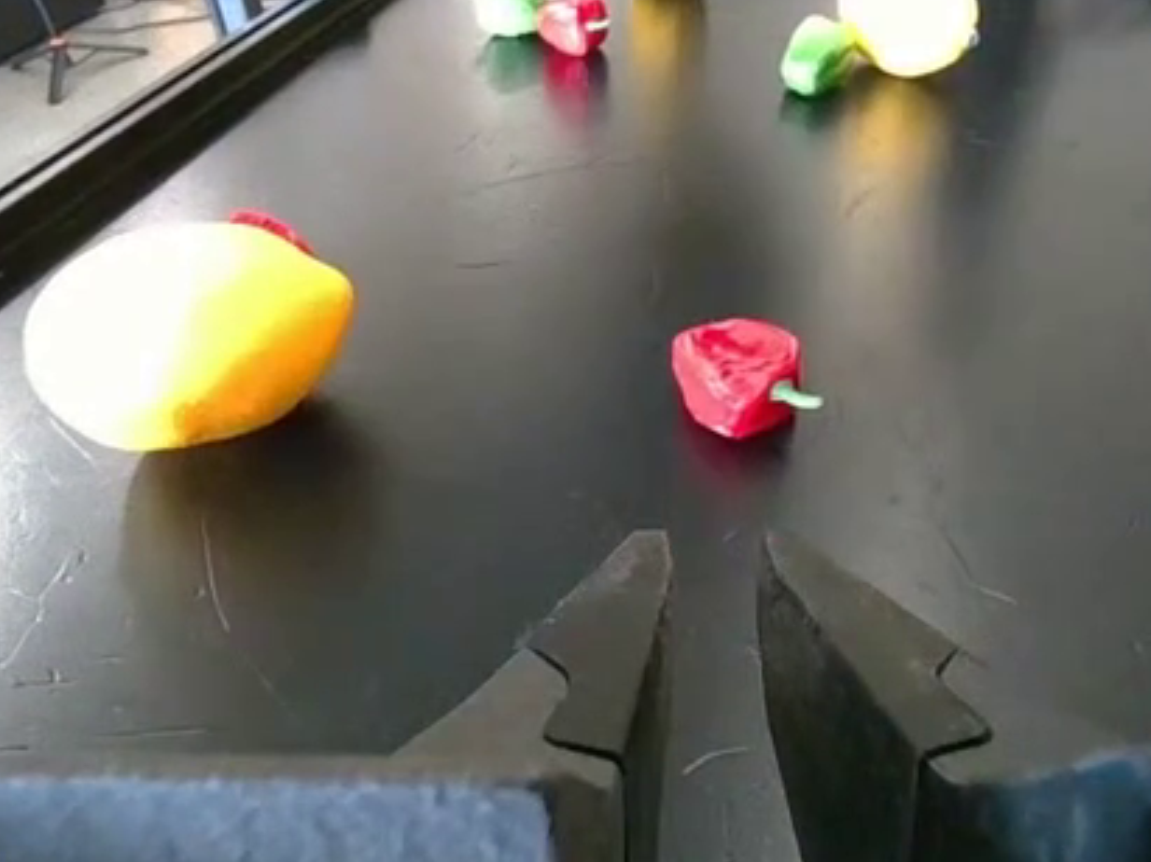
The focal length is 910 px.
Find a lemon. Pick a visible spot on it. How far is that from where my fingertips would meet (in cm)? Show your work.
Where the fingertips would meet: pixel (723, 581), depth ≈ 11.0 cm
Lemon: pixel (186, 331), depth ≈ 22.1 cm
Ahead = object depth - fingertip depth = 22.1 - 11.0 = 11.1 cm
Right of the fingertips ≈ -12.1 cm
Down from the fingertips ≈ -4.1 cm
Distance = √(ahead² + right² + down²) = √(11.1² + (-12.1)² + (-4.1)²) = 16.9 cm
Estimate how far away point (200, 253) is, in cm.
23.0
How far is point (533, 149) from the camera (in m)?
0.38
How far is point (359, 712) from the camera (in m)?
0.19
